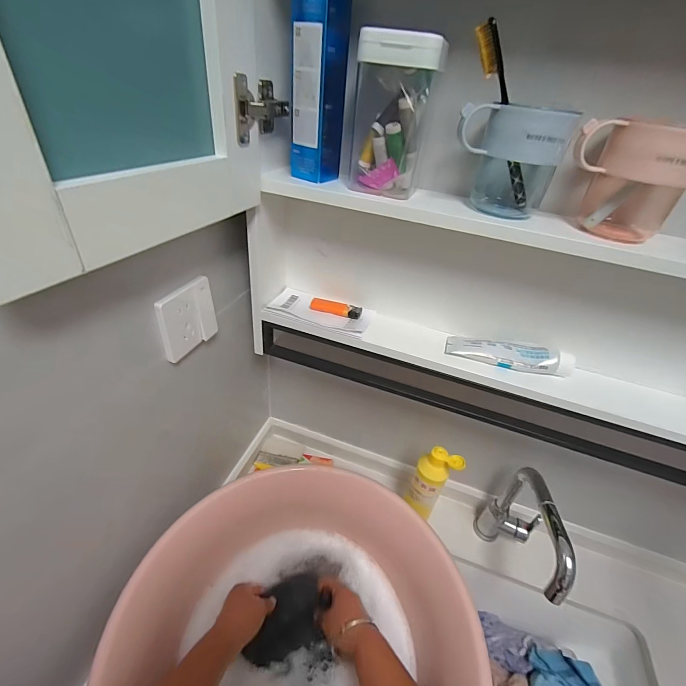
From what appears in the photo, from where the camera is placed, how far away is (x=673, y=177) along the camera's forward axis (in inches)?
13.19

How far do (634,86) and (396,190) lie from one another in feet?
1.003

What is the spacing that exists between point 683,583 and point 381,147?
0.904m

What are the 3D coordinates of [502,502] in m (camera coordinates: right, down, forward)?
(0.293, 0.292, 0.648)

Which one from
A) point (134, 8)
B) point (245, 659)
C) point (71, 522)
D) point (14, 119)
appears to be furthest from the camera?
point (245, 659)

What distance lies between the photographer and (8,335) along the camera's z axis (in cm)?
27.0

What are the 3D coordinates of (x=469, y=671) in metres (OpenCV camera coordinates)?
(0.145, 0.377, 0.405)

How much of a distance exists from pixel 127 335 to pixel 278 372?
2.042 ft

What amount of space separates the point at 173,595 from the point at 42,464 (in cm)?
25.6

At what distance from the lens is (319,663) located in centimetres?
49.0

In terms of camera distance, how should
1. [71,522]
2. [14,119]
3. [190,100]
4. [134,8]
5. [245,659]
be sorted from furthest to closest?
[245,659] > [71,522] > [190,100] > [134,8] > [14,119]

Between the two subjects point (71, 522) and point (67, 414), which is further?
point (71, 522)

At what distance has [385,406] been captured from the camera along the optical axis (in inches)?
38.46

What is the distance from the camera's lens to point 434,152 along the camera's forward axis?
436 millimetres

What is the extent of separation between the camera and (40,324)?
0.955 feet

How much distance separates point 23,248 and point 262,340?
0.364 metres

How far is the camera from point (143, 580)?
432mm

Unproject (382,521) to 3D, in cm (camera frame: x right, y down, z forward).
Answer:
(6.4, 28.9, 57.2)

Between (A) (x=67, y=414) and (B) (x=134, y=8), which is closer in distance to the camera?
(B) (x=134, y=8)

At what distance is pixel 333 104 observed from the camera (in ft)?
1.339

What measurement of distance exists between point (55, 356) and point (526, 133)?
48.7 cm

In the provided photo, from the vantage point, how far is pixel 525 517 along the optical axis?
66.6cm
